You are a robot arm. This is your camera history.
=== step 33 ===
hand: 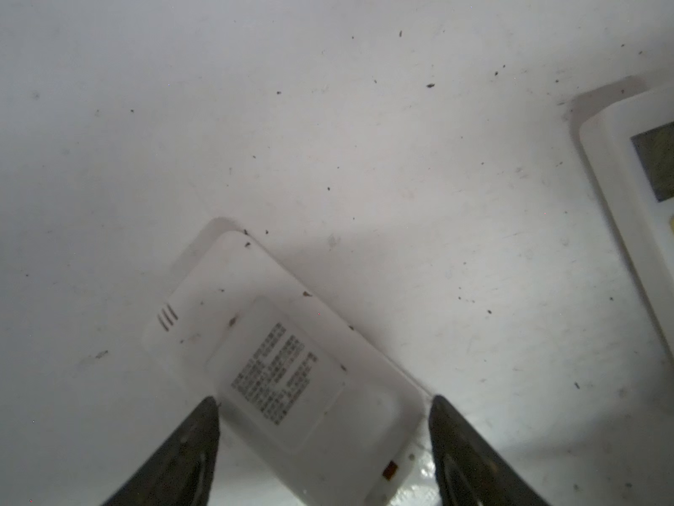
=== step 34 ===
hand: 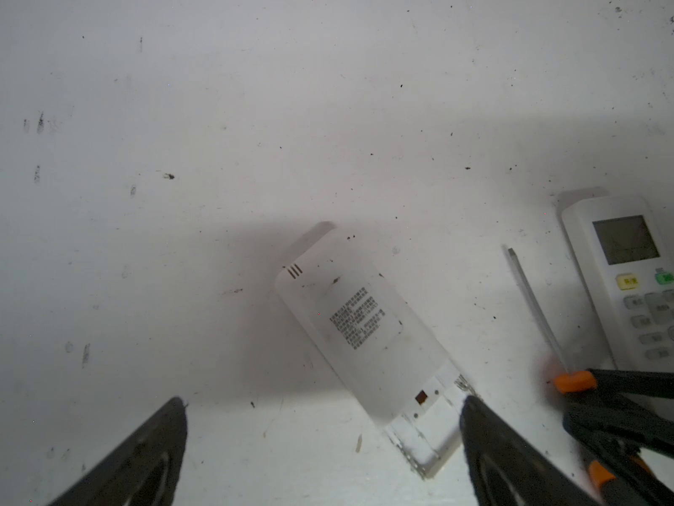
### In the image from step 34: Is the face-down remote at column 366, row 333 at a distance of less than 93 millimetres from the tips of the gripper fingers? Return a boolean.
true

